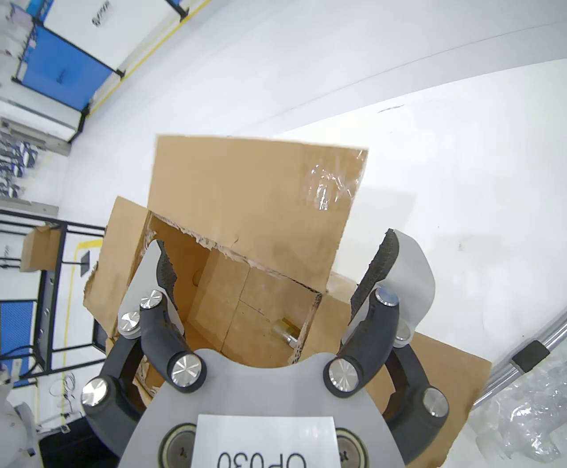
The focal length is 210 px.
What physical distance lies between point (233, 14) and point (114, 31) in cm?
168.3

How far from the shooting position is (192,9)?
2.032 meters

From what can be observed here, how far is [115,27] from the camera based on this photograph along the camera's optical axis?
217.9 cm

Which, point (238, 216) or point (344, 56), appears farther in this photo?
point (344, 56)

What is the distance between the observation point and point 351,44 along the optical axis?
3.441 feet

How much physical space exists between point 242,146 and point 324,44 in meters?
1.350

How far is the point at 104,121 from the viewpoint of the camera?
2.841m

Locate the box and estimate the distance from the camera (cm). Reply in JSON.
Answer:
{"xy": [247, 185], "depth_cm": 23.9}

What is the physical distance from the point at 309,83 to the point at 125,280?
1289mm

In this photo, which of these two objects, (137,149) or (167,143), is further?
(137,149)

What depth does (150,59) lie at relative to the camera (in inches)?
93.12

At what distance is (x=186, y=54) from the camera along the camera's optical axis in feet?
6.343

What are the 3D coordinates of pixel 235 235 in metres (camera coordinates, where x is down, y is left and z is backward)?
(0.008, 0.043, -0.240)

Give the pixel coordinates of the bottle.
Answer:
[285,331]

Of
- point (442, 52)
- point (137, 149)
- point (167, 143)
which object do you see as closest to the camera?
point (167, 143)

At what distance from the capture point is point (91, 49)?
2.401m

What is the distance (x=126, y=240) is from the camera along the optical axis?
1.204ft

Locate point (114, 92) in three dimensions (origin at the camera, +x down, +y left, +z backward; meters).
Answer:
(-1.906, 2.203, -2.822)

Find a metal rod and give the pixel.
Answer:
(532, 354)

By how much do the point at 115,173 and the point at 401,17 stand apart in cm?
283.5
